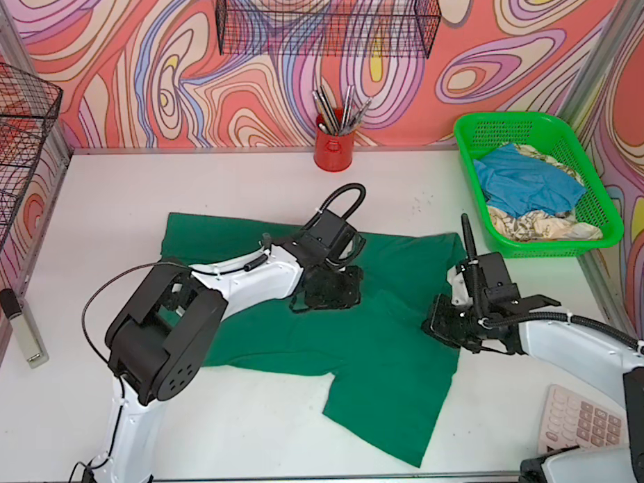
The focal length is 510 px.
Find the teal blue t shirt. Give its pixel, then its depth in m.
(513, 181), 1.110 m
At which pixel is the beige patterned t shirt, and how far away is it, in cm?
(530, 226), 104.3 cm
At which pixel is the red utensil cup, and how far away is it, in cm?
(333, 152), 116.3 cm
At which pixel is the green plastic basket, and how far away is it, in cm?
(538, 186), 108.7 cm
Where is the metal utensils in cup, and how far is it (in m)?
(336, 121), 1.176 m
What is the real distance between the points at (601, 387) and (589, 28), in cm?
80.8
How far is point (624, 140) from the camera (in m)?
1.026
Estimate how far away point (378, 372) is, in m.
0.881
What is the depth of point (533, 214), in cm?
104.8
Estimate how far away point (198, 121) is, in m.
1.218
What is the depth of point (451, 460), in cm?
80.4
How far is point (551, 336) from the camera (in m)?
0.599
